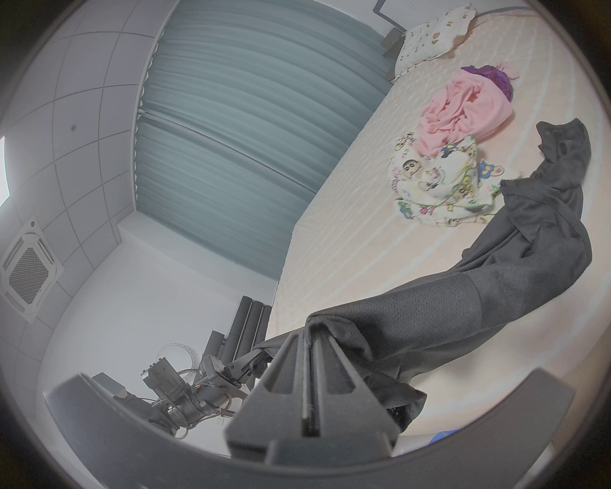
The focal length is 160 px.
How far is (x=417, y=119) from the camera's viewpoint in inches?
16.37

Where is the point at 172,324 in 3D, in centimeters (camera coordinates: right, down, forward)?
(-181.2, 108.5, 173.7)

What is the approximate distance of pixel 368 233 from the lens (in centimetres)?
44.7

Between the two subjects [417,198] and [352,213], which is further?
[352,213]

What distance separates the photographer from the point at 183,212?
2046 millimetres

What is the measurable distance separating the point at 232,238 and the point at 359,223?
2.160 metres

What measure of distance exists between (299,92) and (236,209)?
4.828 ft

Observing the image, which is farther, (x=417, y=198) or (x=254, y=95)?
(x=254, y=95)

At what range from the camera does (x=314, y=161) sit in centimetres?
155.3

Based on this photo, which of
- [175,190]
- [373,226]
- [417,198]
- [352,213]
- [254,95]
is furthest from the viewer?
[175,190]

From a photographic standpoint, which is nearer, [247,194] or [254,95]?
[254,95]

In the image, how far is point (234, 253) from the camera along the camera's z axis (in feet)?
8.113

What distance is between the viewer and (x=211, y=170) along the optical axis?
1653mm

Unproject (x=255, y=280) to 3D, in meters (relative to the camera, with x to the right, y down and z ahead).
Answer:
(-0.810, 0.582, 2.604)

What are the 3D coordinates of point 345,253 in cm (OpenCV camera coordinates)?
(12.8, 2.8, 51.6)

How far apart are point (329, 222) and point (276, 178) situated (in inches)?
46.31

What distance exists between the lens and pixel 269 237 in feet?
7.308

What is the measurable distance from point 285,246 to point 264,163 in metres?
1.129

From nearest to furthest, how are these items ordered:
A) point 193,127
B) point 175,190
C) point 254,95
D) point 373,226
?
1. point 373,226
2. point 254,95
3. point 193,127
4. point 175,190

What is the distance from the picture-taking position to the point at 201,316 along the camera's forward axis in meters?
2.024

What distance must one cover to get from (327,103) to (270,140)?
0.651 m

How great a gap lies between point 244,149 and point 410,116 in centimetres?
153.7

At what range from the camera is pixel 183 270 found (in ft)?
6.946
